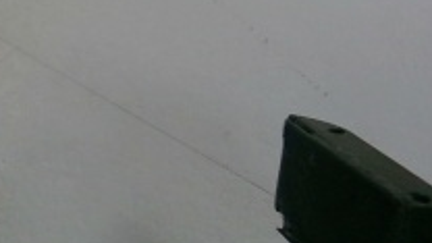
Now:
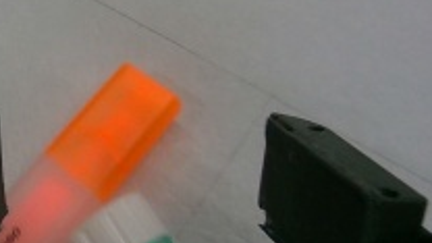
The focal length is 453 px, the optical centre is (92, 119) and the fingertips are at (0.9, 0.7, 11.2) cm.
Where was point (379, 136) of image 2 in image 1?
[89, 76]
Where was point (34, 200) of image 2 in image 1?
out of view
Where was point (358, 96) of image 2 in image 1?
[82, 52]
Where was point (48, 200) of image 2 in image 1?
out of view
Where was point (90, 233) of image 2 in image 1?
out of view
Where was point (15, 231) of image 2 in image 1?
out of view
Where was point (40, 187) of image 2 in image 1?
out of view
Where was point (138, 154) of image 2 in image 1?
out of view
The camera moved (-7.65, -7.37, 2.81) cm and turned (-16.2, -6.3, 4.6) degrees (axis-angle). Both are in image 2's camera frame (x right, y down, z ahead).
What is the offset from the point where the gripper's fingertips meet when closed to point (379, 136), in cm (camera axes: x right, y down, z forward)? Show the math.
In image 1: (89, 76)
Lens distortion: small
With the camera's turn undone = (89, 76) rotated by (16.2, 6.3, -4.6) degrees = (132, -63)
Parallax in x = 132 - 379 = -247 px
Pixels from centre = 132 - 92 = 40 px
Depth = (focal length * move right - pixels from centre * move ahead) / parallax = (453 * (-7.65) - 40 * 2.81) / (-247) = (-3465.45 - 112.4) / (-247) = -3577.85 / (-247) = 14.5 cm
Right of the camera = (x - centre x) * depth / focal length = (379 - 92) * 14.5 / 453 = 9.2 cm
Down from the camera = (y - centre y) * depth / focal length = (136 - 119) * 14.5 / 453 = 0.5 cm
From the fingertips = (right, down, depth) - fingertips = (9.2, 0.5, 14.5) - (0.9, 0.7, 11.2) = (8.3, -0.2, 3.3) cm
Between the fingers? no
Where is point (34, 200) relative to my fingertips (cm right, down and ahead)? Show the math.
In image 1: out of view, so can't triangulate
Depth ≈ 13.1 cm
Right of the camera = (x - centre x) * depth / focal length = (34 - 92) * 13.1 / 453 = -1.7 cm
Down from the camera = (y - centre y) * depth / focal length = (200 - 119) * 13.1 / 453 = 2.3 cm
From the fingertips = (right, down, depth) - fingertips = (-1.7, 2.3, 13.1) - (0.9, 0.7, 11.2) = (-2.6, 1.6, 1.9) cm
Between the fingers? no
